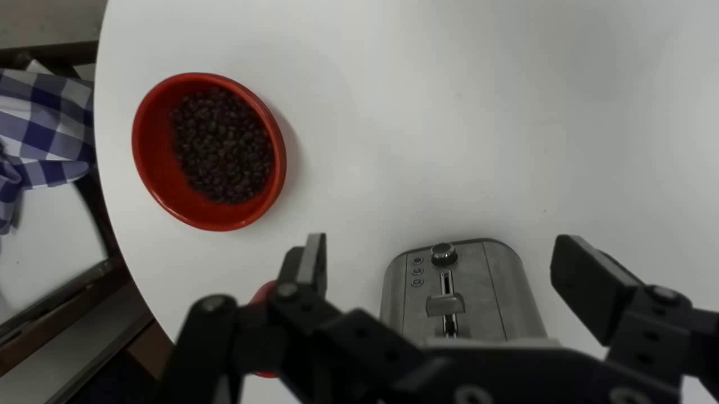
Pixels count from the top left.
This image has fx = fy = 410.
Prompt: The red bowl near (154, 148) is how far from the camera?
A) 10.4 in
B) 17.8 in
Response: B

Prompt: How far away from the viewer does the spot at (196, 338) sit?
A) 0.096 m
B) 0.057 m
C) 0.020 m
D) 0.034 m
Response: A

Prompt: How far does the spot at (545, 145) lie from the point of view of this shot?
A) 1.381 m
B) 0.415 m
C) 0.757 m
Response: B

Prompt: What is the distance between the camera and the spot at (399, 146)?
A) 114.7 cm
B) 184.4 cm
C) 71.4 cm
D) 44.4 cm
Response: D

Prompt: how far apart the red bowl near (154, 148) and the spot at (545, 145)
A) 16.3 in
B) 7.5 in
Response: A

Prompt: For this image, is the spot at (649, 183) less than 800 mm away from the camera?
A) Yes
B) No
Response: A

